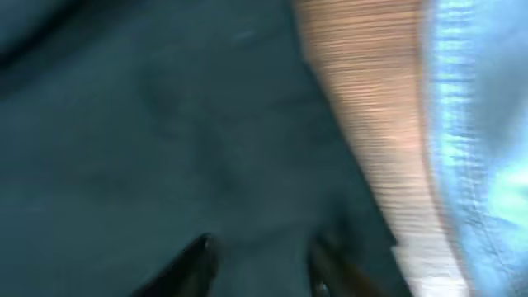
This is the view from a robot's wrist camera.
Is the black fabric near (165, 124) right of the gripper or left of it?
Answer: In the photo, the black fabric near (165, 124) is found to the left of the gripper.
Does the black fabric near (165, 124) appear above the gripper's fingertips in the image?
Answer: Yes.
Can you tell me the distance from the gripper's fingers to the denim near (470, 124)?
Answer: Straight-line range from the fingertips to the denim near (470, 124): 13.6 cm.
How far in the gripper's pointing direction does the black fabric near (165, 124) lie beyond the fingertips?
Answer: Along where the gripper points, the separation between its tips and the black fabric near (165, 124) is 9.4 cm.
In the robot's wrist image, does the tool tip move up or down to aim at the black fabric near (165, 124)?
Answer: In image space, the end effector points at the black fabric near (165, 124) after moving up.
